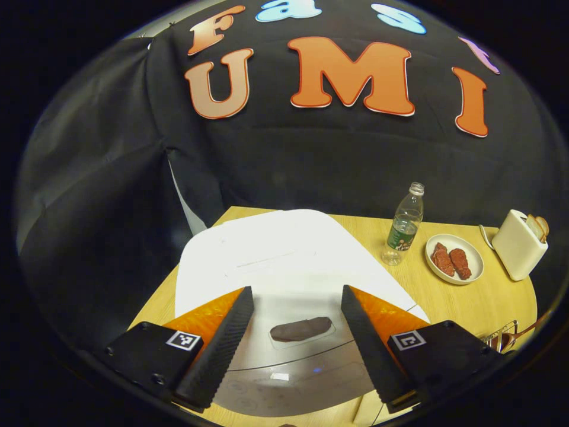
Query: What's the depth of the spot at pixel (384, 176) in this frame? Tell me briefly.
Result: Looks like 545mm.
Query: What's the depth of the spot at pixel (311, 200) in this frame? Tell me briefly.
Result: Looks like 702mm.
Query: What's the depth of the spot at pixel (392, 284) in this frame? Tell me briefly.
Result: Looks like 156mm.
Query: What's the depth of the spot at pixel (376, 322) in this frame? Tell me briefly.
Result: Looks like 84mm.
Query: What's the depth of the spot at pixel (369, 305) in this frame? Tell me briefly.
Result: Looks like 106mm.
